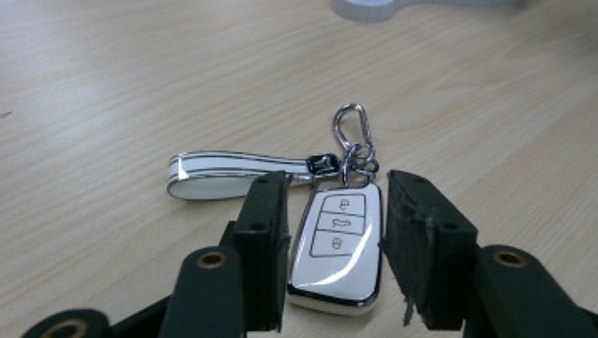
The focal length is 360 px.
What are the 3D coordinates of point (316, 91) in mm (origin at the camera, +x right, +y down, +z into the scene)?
(12, -54, 256)

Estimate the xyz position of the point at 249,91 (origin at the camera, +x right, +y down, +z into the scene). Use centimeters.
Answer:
(-3.4, -5.3, 25.2)

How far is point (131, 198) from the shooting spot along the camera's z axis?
190 mm

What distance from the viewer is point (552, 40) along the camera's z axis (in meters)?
0.32

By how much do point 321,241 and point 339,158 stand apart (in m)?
0.07

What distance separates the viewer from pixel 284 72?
26.7cm

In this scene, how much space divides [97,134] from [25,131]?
0.135 ft

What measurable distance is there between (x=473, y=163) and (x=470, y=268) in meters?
0.16

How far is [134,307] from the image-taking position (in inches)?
6.08

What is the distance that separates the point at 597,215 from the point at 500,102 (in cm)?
9.8

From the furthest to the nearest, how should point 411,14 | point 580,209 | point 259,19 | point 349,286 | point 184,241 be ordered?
point 411,14, point 259,19, point 580,209, point 184,241, point 349,286

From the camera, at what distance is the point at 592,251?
0.597 feet

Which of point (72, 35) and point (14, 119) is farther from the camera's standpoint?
point (72, 35)

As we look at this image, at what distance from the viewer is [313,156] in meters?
0.20

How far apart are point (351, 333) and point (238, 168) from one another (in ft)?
0.30

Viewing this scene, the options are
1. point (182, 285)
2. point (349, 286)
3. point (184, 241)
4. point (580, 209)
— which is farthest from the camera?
point (580, 209)

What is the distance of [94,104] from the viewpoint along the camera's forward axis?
235mm

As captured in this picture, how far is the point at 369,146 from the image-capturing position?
0.21 meters

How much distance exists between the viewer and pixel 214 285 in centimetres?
6.3

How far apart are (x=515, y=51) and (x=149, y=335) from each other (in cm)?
34.8

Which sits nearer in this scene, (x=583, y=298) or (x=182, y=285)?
(x=182, y=285)

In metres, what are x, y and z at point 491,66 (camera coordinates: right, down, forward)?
(0.156, -0.083, 0.289)

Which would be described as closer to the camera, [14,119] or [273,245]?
[273,245]
